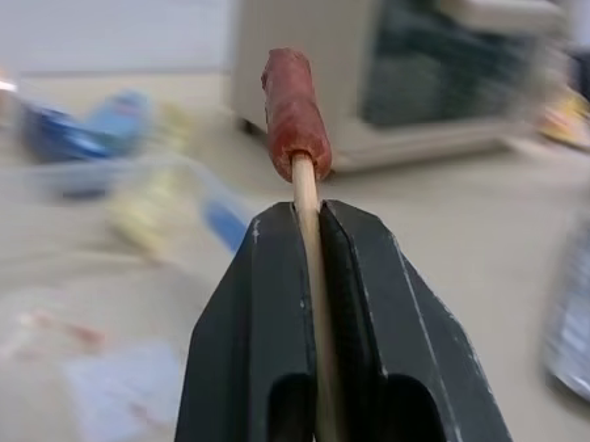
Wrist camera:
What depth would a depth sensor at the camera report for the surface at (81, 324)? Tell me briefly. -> The depth is 25.3 cm.
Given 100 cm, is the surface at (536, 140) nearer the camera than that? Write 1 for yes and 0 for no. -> 1
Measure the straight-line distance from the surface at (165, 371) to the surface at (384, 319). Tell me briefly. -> Straight line: 19.2 cm.
